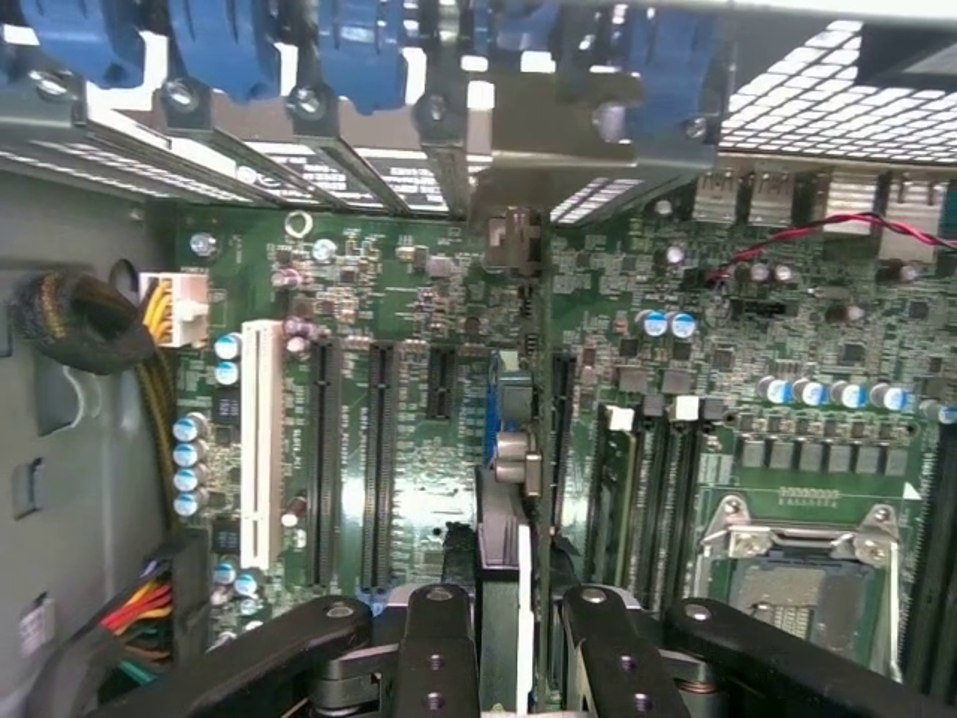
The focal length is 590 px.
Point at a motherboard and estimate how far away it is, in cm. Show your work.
Position in the image: (742, 415)
Edges: (181, 413), (937, 451)
Span in pixels = √((937 - 181)² + (451 - 413)²) = 757 px
True span ≈ 27.5 cm
Distance from the camera = focal length × true span / span in pixels = 590 × 27.5 / 757 = 21.4 cm
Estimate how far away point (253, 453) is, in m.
0.202
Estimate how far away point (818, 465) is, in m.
0.208
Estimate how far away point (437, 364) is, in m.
0.204
